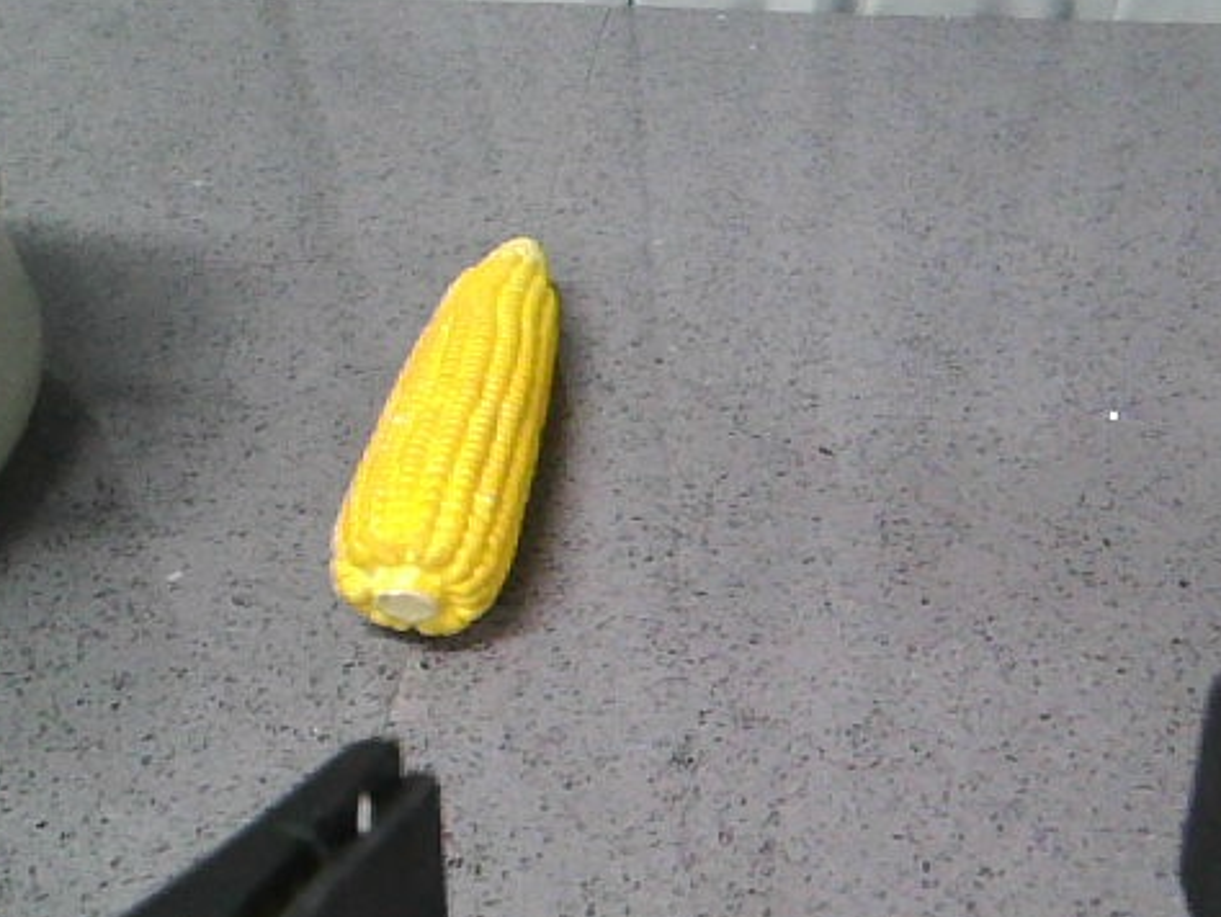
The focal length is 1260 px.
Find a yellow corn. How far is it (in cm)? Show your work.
Location: (426, 529)
Endpoints: (385, 409), (534, 458)
Size in pixels = sqrt((534 - 385)^2 + (458 - 409)^2) = 157 px
True size ≈ 4.7 cm
Distance = focal length * true size / size in pixels = 1260 * 4.7 / 157 = 37.7 cm
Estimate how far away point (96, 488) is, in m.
0.425
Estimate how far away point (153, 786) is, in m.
0.343
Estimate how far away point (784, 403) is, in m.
0.465
